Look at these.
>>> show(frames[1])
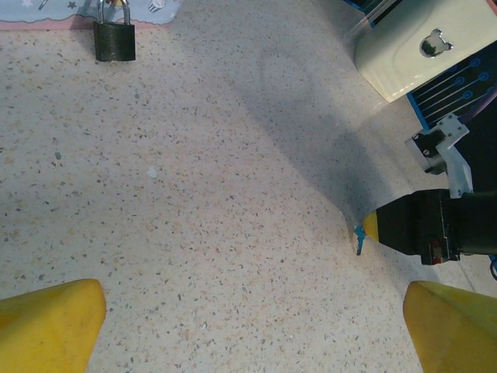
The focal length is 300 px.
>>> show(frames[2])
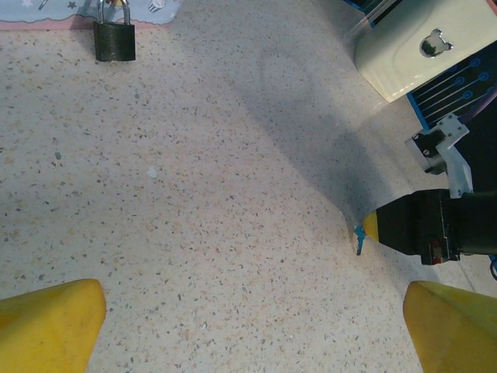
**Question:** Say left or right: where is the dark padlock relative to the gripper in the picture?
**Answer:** Left.

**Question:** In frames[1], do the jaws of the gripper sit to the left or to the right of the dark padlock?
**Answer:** Right.

